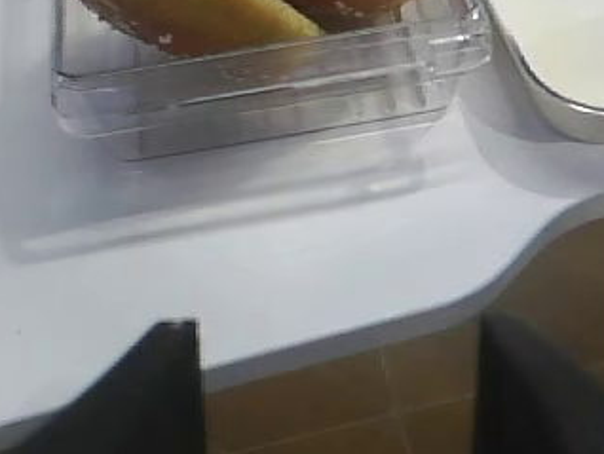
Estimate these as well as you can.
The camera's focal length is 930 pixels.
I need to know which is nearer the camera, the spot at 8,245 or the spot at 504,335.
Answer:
The spot at 504,335
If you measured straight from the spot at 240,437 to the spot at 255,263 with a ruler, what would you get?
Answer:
83.5 centimetres
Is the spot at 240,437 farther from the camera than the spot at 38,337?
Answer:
Yes
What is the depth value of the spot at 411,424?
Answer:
110.1 centimetres
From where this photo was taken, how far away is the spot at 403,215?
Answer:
31.8 centimetres
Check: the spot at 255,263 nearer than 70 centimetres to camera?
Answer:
Yes
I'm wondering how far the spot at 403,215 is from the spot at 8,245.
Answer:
13.5 centimetres
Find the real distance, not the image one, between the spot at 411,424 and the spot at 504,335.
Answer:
101.8 centimetres
